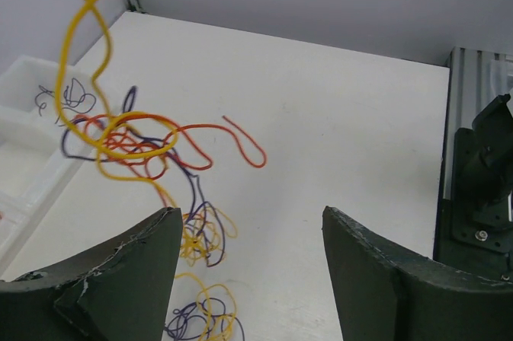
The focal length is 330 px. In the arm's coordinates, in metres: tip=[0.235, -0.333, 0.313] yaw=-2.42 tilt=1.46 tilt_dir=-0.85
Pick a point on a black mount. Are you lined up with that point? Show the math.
Black mount: at (498, 164)
Going straight down, the gripper lands at: (264, 316)
Offset right in the image ≈ 0.275 m
Offset up in the image ≈ 0.137 m
Image right, in the arm's axes = (cos(yaw), sin(yaw)) = (cos(-2.42), sin(-2.42)) = (-0.751, -0.661)
Image up, in the arm's axes = (-sin(yaw), cos(yaw)) = (0.661, -0.751)
Move = offset right × image right + offset up × image up = 0.275 × (-0.751, -0.661) + 0.137 × (0.661, -0.751) = (-0.116, -0.285) m
Target = tip + move = (0.235, -0.333) + (-0.116, -0.285) = (0.119, -0.618) m
Length of the move = √((-0.116)² + (-0.285)²) = 0.308 m
Lined up (within 0.02 m)? 0.308 ≥ 0.02, so no
